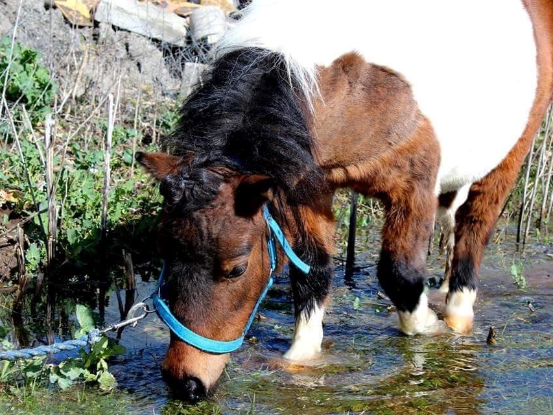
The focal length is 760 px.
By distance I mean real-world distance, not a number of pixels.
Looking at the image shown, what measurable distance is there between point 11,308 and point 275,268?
6.26ft

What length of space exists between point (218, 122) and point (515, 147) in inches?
105

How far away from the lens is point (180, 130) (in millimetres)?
3363

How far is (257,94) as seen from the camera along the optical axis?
337 centimetres

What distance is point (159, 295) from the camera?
126 inches

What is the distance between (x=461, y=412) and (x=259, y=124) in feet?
5.22

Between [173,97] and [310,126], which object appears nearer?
[310,126]

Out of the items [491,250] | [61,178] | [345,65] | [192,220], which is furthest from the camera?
[491,250]

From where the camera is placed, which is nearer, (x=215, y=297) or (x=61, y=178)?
(x=215, y=297)

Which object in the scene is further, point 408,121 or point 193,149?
point 408,121

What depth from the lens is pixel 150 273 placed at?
5.24m

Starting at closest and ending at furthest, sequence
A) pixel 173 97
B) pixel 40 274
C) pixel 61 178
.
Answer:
pixel 40 274 → pixel 61 178 → pixel 173 97

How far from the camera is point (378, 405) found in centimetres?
349

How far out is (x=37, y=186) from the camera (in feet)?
17.7

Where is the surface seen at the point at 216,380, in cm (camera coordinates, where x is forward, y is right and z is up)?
(328, -26, -75)

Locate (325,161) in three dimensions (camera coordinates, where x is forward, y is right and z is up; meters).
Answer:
(3.66, 0.24, 0.22)

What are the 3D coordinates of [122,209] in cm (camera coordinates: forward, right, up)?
(559, -114, -1)

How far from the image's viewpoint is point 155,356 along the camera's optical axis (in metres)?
3.99

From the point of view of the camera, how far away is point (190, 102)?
344cm

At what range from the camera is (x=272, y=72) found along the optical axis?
346 centimetres

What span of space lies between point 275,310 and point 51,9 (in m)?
4.29

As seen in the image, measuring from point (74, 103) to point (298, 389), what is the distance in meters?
4.17

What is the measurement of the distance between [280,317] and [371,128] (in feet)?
5.35
